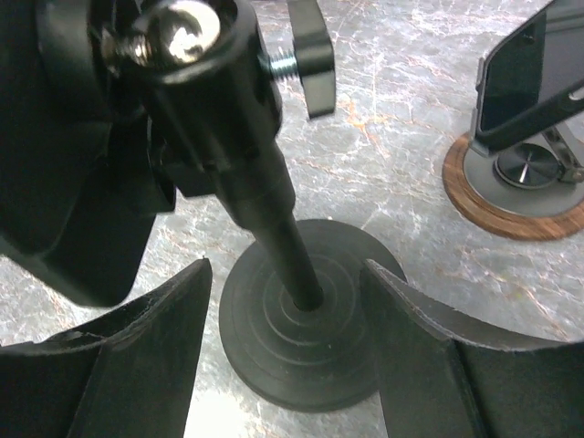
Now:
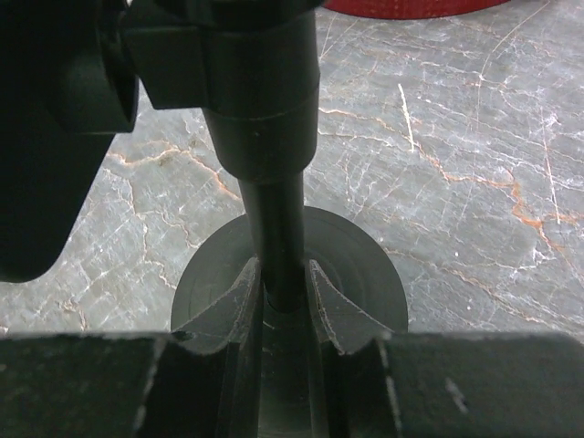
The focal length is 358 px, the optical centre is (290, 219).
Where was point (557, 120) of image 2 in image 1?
[383, 58]
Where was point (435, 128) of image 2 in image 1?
hidden
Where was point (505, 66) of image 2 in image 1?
[354, 24]
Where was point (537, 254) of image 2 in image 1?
[359, 143]
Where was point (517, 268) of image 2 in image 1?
[346, 154]
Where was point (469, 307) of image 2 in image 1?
[314, 181]
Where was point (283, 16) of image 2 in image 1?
moved
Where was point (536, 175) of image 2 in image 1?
[365, 95]
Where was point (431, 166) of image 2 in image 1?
[297, 100]
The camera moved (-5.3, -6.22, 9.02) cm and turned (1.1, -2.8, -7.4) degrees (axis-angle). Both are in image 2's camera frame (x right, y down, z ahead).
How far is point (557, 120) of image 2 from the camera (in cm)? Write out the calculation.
In image 1: (383, 58)
Lens distortion: small
Without the rotation = (383, 58) rotated by (-1.1, 2.8, 7.4) degrees = (421, 78)
Parallax in x = 421 - 557 = -136 px
Pixels from centre = 421 - 290 = 131 px
Depth = (focal length * move right - pixels from centre * move ahead) / parallax = (358 * (-5.3) - 131 * 9.02) / (-136) = (-1897.4 - 1181.62) / (-136) = -3079.02 / (-136) = 22.6 cm
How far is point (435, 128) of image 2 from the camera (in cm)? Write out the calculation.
In image 1: hidden, so can't triangulate
Depth ~ 23.7 cm
